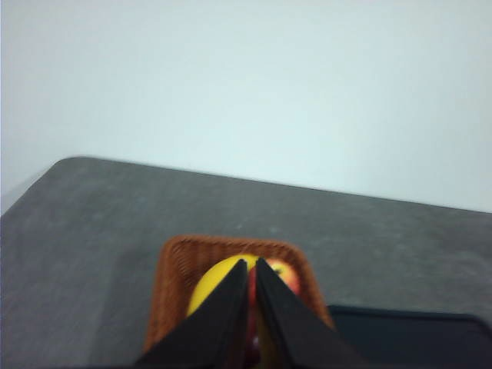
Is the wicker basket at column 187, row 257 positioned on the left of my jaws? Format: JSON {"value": true}
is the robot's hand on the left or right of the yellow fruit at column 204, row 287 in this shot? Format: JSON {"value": "right"}
